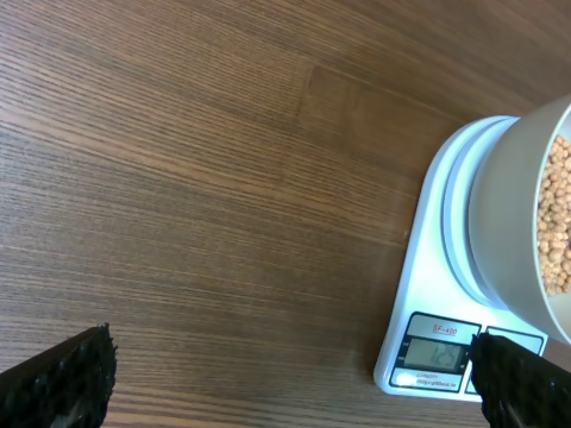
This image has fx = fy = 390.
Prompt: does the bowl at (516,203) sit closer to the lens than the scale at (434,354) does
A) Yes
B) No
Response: A) Yes

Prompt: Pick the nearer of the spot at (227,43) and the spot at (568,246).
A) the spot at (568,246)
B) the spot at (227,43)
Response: B) the spot at (227,43)

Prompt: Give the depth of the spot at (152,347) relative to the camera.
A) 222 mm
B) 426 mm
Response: A) 222 mm

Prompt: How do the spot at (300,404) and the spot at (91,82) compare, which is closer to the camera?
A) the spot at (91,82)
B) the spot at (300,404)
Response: A) the spot at (91,82)

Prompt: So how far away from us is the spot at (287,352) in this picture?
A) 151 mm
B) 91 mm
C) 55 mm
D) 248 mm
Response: D) 248 mm

